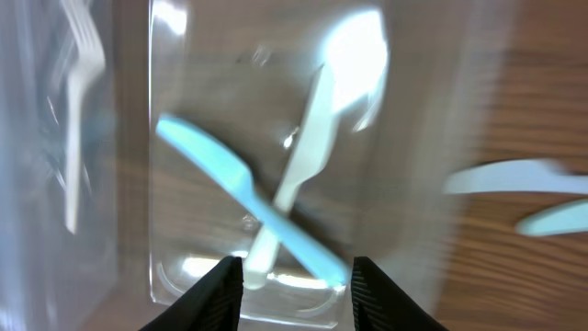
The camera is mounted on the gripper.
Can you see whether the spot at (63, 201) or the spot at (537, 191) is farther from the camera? The spot at (63, 201).
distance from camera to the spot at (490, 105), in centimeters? 19.9 cm.
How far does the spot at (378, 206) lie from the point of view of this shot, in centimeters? 22.1 cm.
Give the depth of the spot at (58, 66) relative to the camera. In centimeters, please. 21.2 cm.
